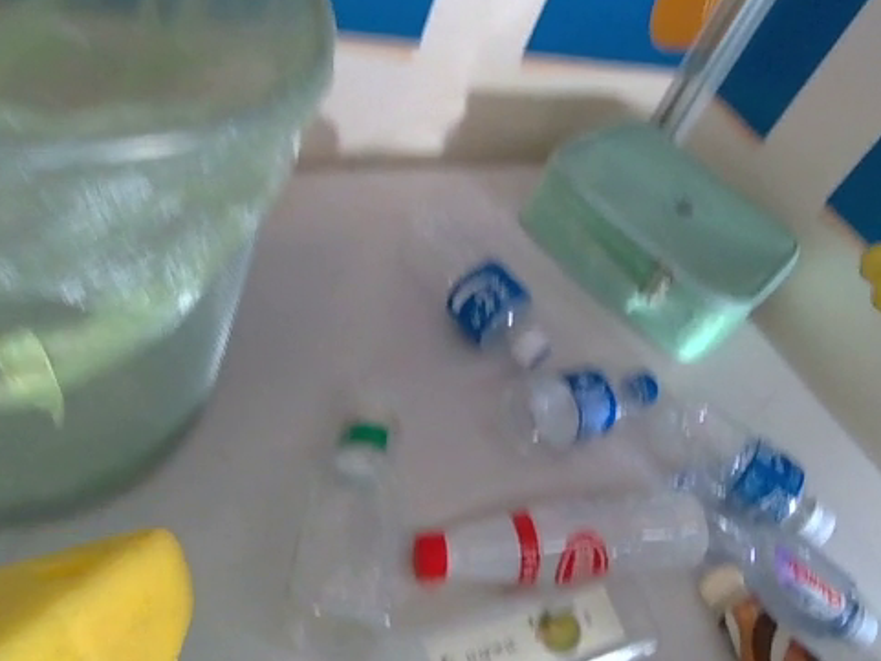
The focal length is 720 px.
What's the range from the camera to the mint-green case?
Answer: Along the camera's viewing axis, the mint-green case is 71 cm out.
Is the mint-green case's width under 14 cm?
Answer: no
